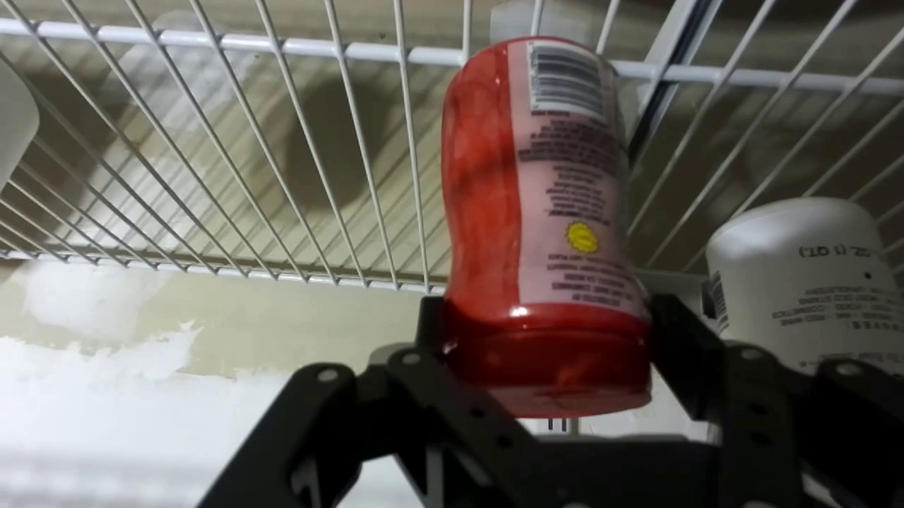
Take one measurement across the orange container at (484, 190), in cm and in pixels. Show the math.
Real span ≈ 5.5 cm
Opposite edges: (448, 228), (623, 226)
Apparent span = √((623 − 448)² + (228 − 226)²) = 175 px
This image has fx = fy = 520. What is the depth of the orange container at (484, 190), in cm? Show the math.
Distance = focal length × real span ÷ apparent span = 520 × 5.5 ÷ 175 = 16.3 cm
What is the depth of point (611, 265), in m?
0.148
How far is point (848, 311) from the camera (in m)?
0.224
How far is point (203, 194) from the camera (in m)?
0.316
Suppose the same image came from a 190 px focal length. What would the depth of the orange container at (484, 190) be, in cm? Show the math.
Distance = focal length × real span ÷ apparent span = 190 × 5.5 ÷ 175 = 6.0 cm
